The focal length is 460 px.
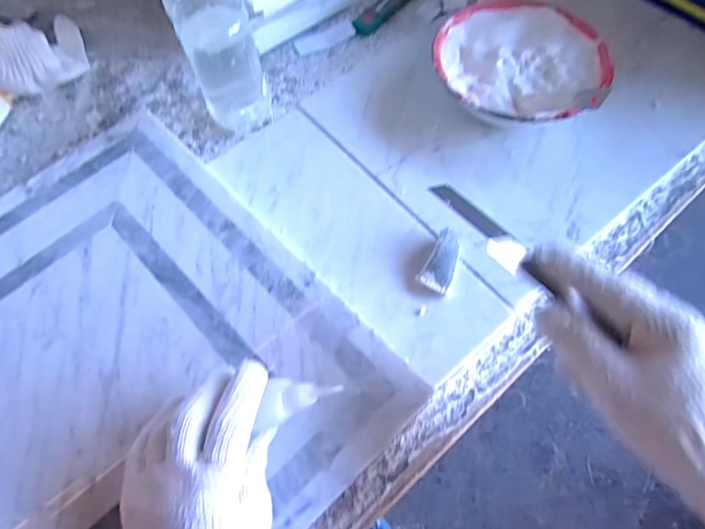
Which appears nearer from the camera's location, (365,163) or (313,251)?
(313,251)

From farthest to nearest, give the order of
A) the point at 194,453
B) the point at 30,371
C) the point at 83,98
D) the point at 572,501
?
the point at 572,501 → the point at 83,98 → the point at 30,371 → the point at 194,453

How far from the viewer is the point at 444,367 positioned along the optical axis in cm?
36.1

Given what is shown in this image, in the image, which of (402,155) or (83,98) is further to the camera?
(83,98)

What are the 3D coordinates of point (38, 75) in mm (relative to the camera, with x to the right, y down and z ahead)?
(-341, -206, 504)

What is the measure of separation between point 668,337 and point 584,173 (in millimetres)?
245

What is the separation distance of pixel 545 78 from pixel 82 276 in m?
0.465

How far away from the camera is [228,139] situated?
0.485 m

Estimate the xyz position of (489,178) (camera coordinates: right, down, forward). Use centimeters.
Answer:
(13.2, -8.2, 44.0)

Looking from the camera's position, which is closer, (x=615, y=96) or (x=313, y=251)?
(x=313, y=251)

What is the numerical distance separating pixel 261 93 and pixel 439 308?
276mm

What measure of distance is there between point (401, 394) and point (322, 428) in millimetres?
63

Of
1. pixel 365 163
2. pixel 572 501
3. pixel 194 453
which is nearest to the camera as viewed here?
pixel 194 453

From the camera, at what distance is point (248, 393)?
28.4 centimetres

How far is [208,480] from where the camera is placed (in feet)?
0.827

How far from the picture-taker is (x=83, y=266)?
1.295ft

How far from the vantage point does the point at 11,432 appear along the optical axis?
33.6cm

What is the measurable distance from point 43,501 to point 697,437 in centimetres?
39.7

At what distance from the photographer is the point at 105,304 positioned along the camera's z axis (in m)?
0.377

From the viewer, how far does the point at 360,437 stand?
0.331 m

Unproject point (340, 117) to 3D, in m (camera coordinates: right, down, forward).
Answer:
(-0.013, -0.152, 0.477)

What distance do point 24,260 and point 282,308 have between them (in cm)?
23.4

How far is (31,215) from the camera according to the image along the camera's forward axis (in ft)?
1.377
